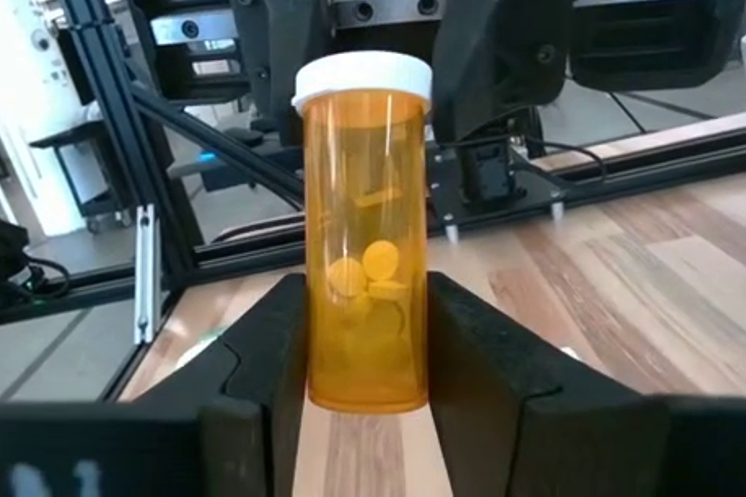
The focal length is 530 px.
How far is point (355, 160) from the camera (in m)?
0.094
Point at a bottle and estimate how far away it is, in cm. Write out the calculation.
Position in the image: (362, 251)
Edges: (357, 412), (362, 52)
Apparent size = √((362 − 357)² + (412 − 52)²) = 360 px
Real size ≈ 6.4 cm
Depth = focal length × real size / apparent size = 530 × 6.4 / 360 = 9.4 cm
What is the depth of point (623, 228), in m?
0.480
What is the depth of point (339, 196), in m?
0.095
